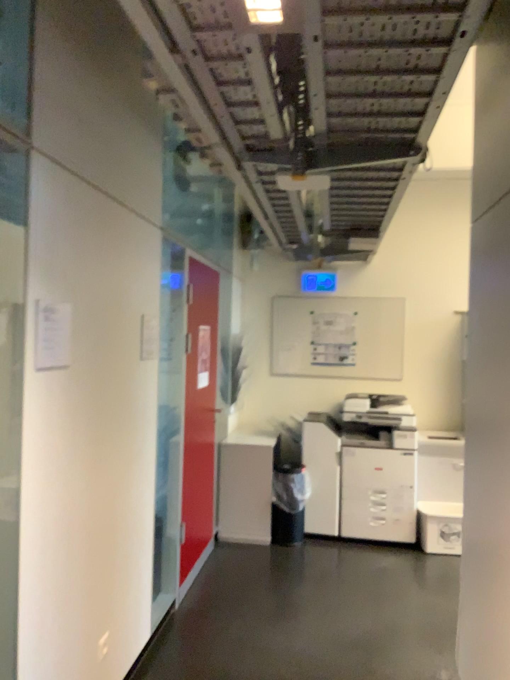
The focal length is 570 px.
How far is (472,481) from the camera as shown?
2518 mm

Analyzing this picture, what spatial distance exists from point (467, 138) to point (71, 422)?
2.04m

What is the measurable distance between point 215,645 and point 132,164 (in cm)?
246

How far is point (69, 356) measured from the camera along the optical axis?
1.93m

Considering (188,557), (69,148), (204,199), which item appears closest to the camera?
(69,148)

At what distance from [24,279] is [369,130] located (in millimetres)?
1208

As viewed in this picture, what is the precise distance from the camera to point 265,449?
450 cm

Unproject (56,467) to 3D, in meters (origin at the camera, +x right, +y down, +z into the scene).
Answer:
(-0.65, 0.44, 1.88)

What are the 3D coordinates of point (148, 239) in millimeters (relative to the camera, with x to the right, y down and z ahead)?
(-515, -458, 2805)

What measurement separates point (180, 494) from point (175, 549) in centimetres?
33

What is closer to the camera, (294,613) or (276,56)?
(276,56)

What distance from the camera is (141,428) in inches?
107

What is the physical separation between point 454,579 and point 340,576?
30.8 inches

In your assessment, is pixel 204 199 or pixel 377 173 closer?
pixel 377 173

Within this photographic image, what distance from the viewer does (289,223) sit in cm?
335

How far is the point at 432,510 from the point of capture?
4453mm

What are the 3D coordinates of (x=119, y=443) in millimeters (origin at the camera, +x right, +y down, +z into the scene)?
(-578, 477, 2461)

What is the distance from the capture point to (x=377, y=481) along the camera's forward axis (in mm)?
4539

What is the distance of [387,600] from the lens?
3.57m

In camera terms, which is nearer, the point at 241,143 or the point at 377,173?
the point at 241,143

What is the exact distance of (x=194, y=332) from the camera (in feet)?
11.5

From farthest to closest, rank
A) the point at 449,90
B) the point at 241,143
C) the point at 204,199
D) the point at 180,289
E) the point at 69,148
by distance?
the point at 204,199 → the point at 180,289 → the point at 241,143 → the point at 69,148 → the point at 449,90

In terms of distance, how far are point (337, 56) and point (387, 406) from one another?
12.0ft
